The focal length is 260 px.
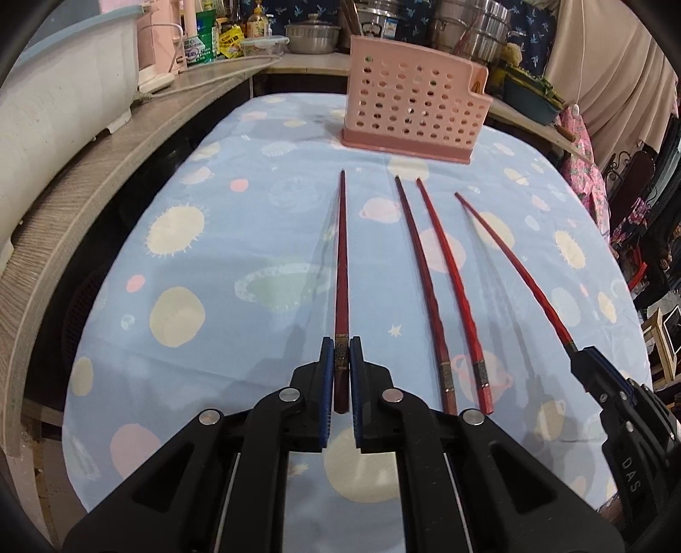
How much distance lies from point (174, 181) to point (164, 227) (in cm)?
8.0

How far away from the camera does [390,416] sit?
2.86 inches

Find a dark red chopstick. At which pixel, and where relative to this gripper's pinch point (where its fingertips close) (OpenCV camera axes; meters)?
(341, 255), offset (0.001, -0.050, 0.069)

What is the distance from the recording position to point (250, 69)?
1.113 ft

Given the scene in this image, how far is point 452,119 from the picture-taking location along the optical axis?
10.48 inches

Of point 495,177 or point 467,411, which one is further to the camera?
point 495,177

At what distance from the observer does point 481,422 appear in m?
0.06

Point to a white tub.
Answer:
(64,98)

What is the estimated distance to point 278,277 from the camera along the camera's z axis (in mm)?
187

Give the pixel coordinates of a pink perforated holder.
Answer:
(413, 115)

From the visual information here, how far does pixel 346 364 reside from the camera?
0.381 ft

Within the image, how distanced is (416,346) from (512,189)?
11.28 inches

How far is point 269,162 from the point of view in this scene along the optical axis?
0.886ft

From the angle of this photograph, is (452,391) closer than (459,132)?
Yes

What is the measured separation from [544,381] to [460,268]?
0.12 m

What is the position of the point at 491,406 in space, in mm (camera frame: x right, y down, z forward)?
(102, 88, 140)

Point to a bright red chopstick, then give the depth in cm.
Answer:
(459, 291), 19.1 cm

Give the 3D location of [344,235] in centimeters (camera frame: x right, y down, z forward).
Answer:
(0.3, -3.4, 21.3)

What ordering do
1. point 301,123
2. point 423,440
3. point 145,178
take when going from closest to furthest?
point 423,440
point 301,123
point 145,178

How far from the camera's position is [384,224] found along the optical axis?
0.23m

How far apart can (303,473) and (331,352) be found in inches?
3.19

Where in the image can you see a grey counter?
[85, 204]
